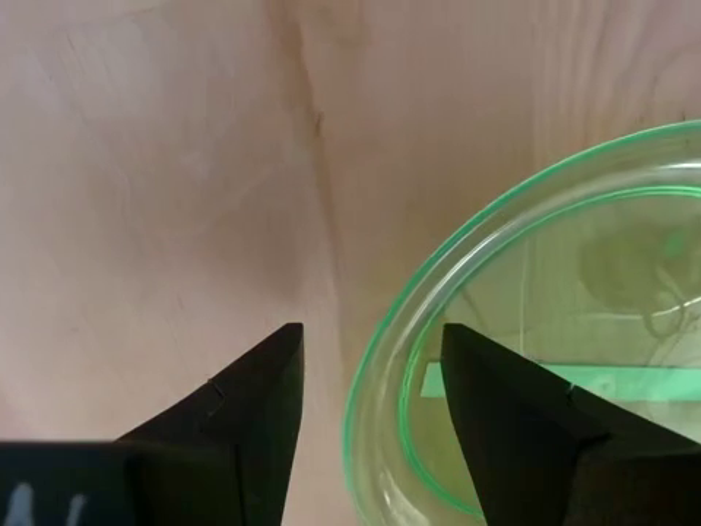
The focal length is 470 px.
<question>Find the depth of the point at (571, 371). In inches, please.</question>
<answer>5</answer>
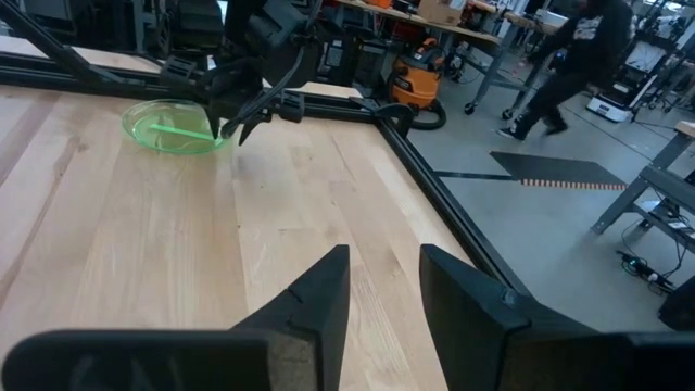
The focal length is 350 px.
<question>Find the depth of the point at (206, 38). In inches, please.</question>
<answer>20</answer>
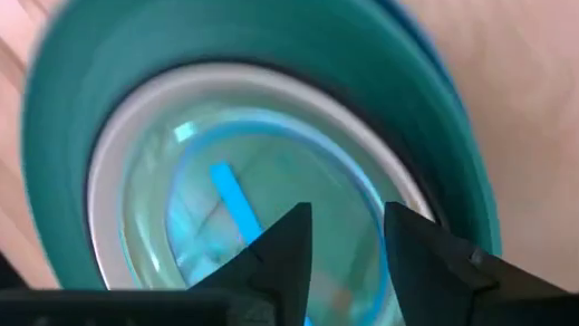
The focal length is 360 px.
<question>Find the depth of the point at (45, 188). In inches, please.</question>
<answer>9</answer>
